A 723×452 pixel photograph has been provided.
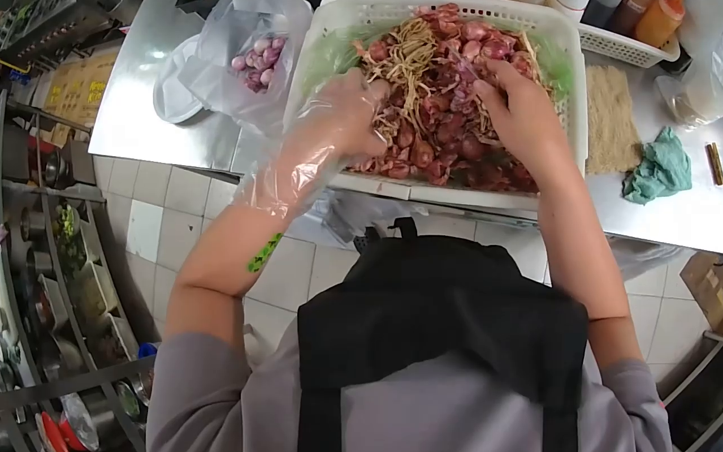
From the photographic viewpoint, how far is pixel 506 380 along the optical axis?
0.208m

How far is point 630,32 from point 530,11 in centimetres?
17.5

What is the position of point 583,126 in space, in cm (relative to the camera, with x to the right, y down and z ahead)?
(24.5, -10.9, 31.6)

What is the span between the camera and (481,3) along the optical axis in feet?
1.192

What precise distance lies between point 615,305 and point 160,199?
6.137ft

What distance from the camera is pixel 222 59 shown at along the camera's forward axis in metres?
0.483

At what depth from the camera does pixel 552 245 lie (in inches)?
11.84

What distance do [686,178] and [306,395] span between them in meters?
0.545

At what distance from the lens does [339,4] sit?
1.291ft

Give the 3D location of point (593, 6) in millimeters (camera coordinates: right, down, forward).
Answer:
(317, -303, 328)

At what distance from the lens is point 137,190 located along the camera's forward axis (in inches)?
64.38

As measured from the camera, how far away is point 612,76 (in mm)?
380

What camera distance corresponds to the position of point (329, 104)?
13.31 inches

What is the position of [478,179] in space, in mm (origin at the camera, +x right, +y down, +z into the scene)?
(131, -52, 372)

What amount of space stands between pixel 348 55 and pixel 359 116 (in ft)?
0.421

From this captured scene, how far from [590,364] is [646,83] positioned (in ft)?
1.530

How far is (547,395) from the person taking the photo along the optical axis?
197mm

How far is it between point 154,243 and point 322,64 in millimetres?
1625
